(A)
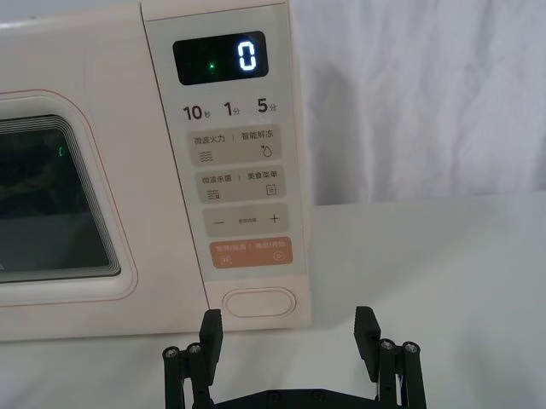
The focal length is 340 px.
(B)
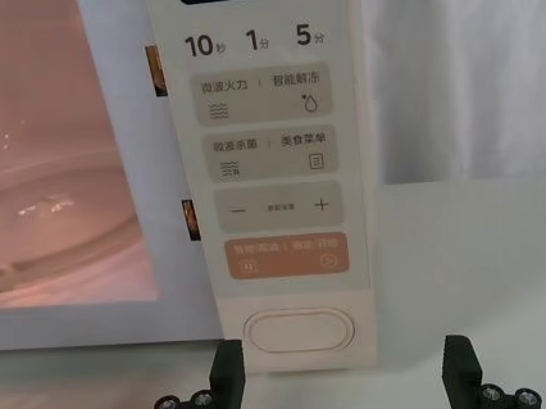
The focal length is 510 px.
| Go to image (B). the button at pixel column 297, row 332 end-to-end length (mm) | 57 |
